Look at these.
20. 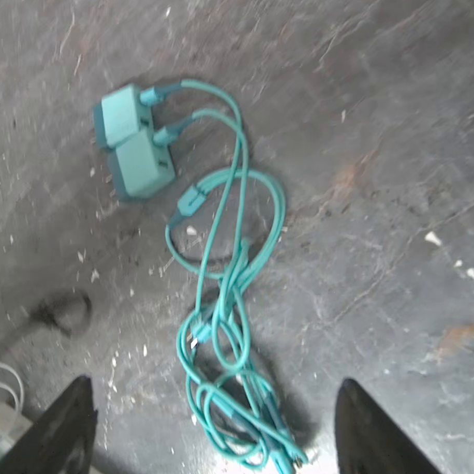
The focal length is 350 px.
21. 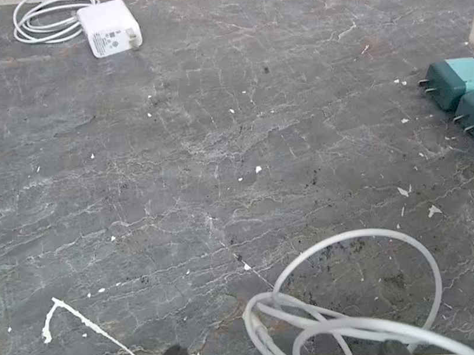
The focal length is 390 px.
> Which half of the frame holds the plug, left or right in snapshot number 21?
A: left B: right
B
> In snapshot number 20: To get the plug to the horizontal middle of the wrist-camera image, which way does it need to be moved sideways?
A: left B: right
B
